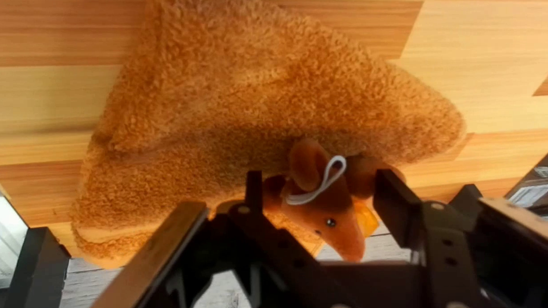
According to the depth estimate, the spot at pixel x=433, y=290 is 75 mm from the camera.
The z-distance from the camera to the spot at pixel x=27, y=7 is 122 mm.
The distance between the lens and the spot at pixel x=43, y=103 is 151 mm.
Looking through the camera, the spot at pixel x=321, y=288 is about 76 mm away.
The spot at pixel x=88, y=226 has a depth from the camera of 170 mm.
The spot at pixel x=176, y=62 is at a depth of 126 mm.
